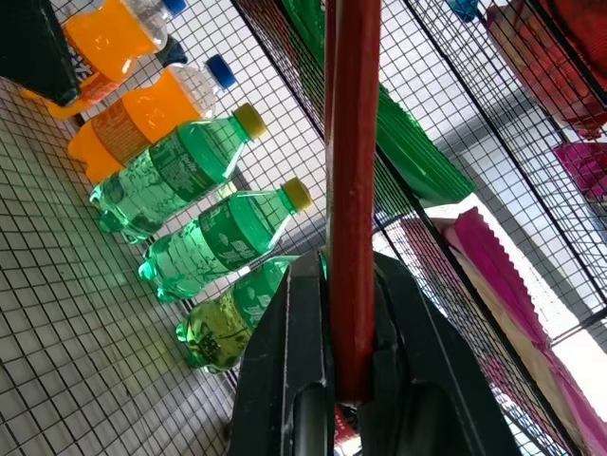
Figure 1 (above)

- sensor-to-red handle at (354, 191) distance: 6.1 centimetres
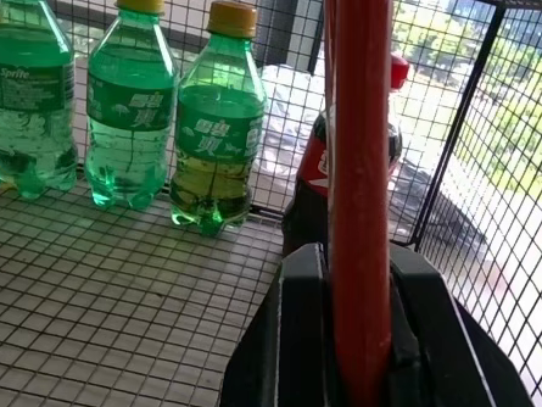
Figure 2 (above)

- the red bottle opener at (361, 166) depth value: 6.0 centimetres
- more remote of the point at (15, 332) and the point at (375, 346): The point at (15, 332)
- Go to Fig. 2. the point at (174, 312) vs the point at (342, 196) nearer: The point at (342, 196)
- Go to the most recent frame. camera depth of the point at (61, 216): 34.4 centimetres
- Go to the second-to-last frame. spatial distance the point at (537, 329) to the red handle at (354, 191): 13.2 centimetres
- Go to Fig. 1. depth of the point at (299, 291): 7.5 centimetres
